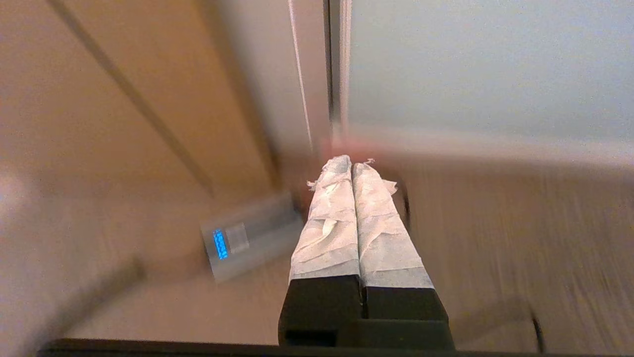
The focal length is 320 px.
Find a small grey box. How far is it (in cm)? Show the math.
Pixel: (250, 238)
Endpoints: (207, 255), (299, 214)
Size in pixels = sqrt((299 - 207)^2 + (255 - 214)^2) = 101 px
Physical size ≈ 20.9 cm
Depth = focal length * physical size / size in pixels = 320 * 20.9 / 101 = 66.2 cm
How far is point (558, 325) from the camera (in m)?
0.627
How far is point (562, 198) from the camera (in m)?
0.741
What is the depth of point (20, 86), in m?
0.470
